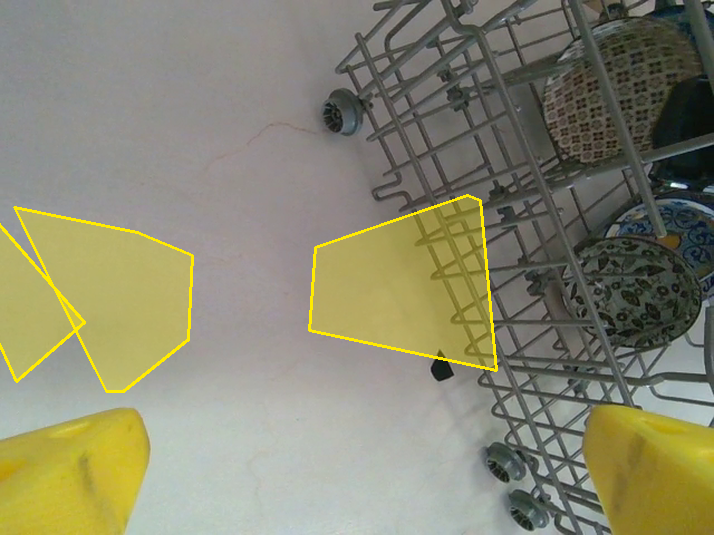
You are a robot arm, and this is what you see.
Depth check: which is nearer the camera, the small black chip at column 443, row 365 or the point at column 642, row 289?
Of the small black chip at column 443, row 365 and the point at column 642, row 289, the camera is closer to the small black chip at column 443, row 365.
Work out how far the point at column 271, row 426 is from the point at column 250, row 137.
The Euclidean distance from the point at column 271, row 426 to the point at column 250, row 137 measures 20.7cm.
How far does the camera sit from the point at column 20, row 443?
From the look of it, the point at column 20, row 443 is 7.6cm from the camera.
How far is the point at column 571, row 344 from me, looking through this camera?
The estimated depth of the point at column 571, row 344 from the camera is 45.1cm.
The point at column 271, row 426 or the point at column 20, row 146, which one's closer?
Of the point at column 20, row 146 and the point at column 271, row 426, nearest the camera position is the point at column 20, row 146.
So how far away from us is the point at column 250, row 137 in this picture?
Measured from the camera, the point at column 250, row 137 is 32.1cm away.
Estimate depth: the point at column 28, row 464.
Looking through the camera, the point at column 28, row 464 is about 7.0cm away.
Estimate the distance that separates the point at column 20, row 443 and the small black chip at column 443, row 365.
As the crow flies, the point at column 20, row 443 to the small black chip at column 443, row 365 is 34.1cm.
